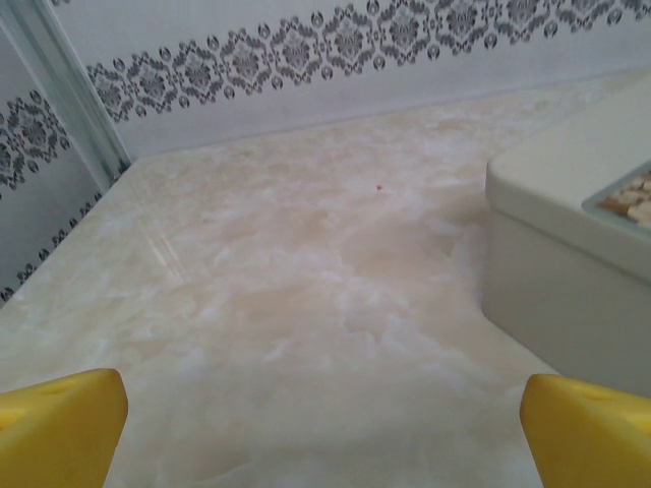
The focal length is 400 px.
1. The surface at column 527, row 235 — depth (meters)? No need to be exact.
~0.15 m
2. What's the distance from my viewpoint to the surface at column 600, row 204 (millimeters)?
~125 mm
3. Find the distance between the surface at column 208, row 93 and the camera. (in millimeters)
~482 mm
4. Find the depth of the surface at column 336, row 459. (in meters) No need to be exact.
~0.16 m
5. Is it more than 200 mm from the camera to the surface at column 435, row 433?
no
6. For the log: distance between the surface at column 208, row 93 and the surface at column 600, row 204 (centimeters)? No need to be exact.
~45 cm
